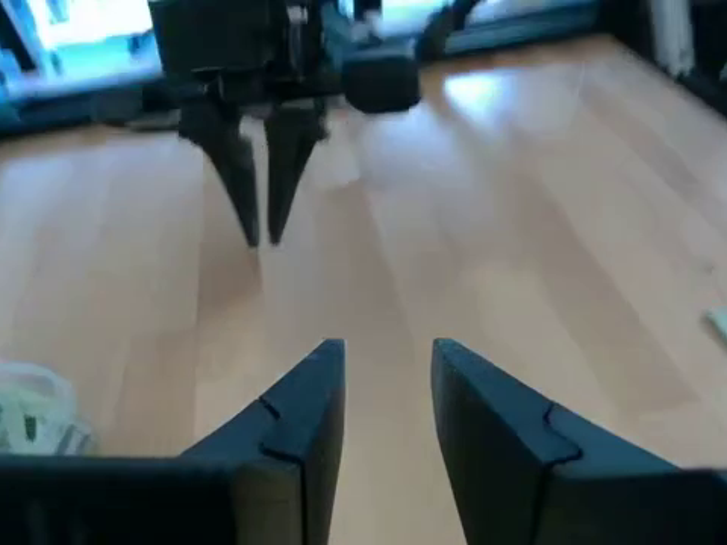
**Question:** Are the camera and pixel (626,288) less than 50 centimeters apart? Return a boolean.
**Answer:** True

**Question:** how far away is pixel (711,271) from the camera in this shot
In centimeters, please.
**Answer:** 34.8

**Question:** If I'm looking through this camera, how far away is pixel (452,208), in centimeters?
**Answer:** 40.6

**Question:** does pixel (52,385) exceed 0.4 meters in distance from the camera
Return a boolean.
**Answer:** False

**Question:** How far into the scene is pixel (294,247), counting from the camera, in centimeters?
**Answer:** 38.3

